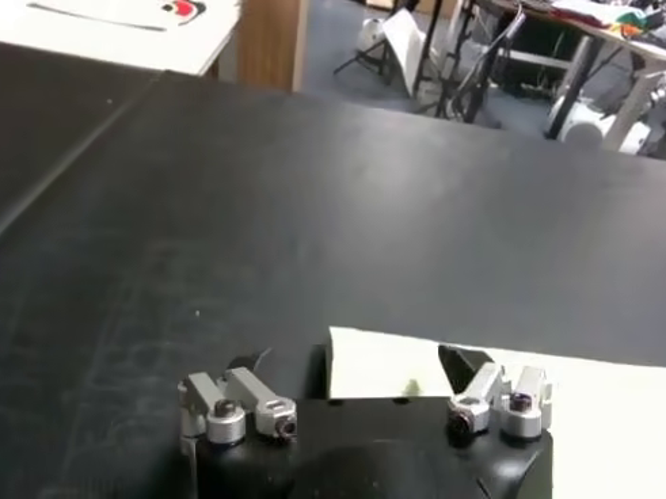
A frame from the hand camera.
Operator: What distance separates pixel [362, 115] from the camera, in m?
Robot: It's about 0.532 metres away.
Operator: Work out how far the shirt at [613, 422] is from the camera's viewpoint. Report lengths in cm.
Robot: I'd say 23.0 centimetres.
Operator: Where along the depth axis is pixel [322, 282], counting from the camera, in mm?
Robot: Somewhere near 297 millimetres.
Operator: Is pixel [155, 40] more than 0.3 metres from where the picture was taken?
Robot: Yes.
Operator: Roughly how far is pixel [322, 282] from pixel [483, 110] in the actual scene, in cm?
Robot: About 331.1 centimetres apart.
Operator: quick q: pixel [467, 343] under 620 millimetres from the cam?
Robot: Yes.
